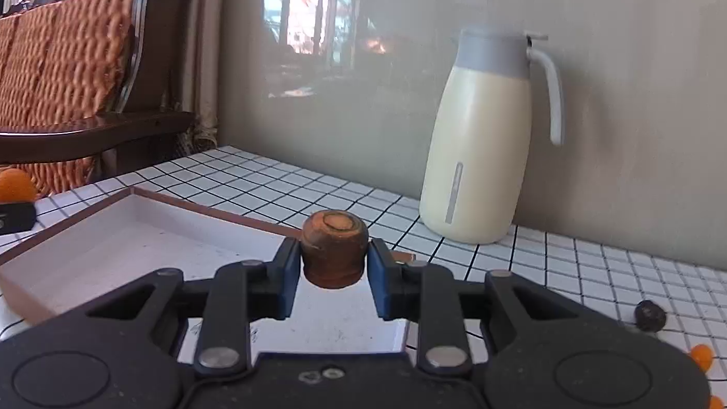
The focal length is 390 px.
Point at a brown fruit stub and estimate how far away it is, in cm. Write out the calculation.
Position in the image: (334, 245)
Edges: (334, 209), (334, 289)
Size in pixels = 289 - 209 = 80 px
Physical size ≈ 3.0 cm
Depth = focal length × physical size / size in pixels = 390 × 3.0 / 80 = 14.6 cm
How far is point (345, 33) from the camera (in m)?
0.659
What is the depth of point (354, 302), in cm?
33.8
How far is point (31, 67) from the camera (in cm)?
91.3
